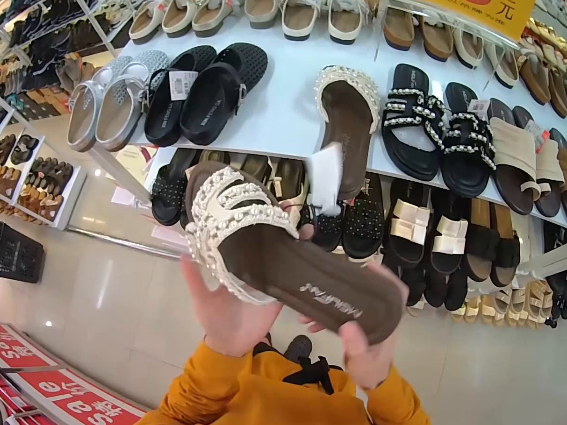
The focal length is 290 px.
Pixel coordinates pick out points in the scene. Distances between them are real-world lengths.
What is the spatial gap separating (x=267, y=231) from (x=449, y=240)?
1.727ft

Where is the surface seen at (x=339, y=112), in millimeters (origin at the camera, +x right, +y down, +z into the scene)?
(84, -147, 401)

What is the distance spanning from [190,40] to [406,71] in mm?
446

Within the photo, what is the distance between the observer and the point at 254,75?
42.5 cm

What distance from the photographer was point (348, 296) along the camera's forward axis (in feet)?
0.740

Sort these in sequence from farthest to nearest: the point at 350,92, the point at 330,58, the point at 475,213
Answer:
the point at 475,213 → the point at 330,58 → the point at 350,92

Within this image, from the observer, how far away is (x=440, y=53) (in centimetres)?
45.7

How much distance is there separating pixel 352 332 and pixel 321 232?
414mm

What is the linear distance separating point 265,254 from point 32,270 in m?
2.080

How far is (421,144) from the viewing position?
0.363m

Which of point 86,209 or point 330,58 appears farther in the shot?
point 86,209

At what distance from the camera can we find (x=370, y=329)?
8.77 inches

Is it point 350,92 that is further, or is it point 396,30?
point 396,30

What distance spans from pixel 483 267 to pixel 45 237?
8.096 ft

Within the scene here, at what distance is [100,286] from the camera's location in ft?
5.236

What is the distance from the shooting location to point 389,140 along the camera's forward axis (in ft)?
1.253

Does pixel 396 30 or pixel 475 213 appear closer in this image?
pixel 396 30

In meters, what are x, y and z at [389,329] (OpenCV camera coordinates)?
(0.095, 0.098, 0.224)

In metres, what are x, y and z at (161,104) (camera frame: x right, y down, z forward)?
(-0.196, -0.183, 0.422)

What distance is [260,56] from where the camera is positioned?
1.460 feet

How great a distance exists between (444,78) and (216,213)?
0.511 meters

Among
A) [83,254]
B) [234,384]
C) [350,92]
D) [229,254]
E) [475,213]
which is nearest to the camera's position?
[229,254]

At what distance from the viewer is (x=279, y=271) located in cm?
25.2
